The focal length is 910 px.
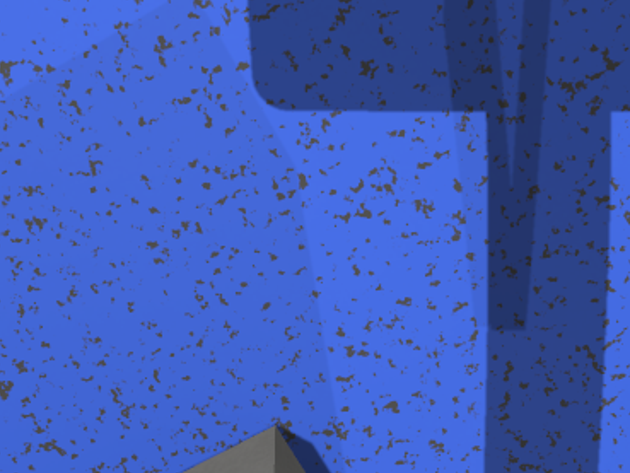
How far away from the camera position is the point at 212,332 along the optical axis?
131mm

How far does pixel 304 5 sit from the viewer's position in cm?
11.7

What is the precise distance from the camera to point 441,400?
0.135 meters

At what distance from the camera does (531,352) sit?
0.134 m

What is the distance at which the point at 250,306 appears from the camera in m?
0.130

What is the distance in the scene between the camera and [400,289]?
0.130 m

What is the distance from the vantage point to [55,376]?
0.435ft

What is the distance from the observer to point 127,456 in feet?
0.449
